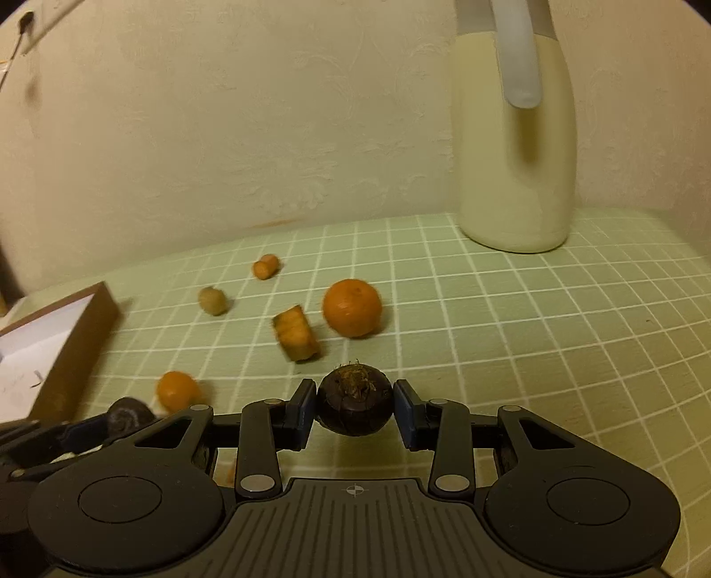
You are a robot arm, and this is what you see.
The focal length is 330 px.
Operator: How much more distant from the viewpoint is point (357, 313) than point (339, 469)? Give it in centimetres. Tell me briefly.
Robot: 6.2 centimetres more distance.
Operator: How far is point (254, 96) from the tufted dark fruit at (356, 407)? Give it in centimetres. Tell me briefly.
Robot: 38.3 centimetres
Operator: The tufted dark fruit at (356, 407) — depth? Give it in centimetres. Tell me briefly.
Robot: About 12.3 centimetres.
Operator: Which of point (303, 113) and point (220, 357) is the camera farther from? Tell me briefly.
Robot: Point (303, 113) is the farther one.
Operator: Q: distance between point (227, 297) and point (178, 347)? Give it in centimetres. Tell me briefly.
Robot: 7.5 centimetres
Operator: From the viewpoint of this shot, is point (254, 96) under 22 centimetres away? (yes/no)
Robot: No
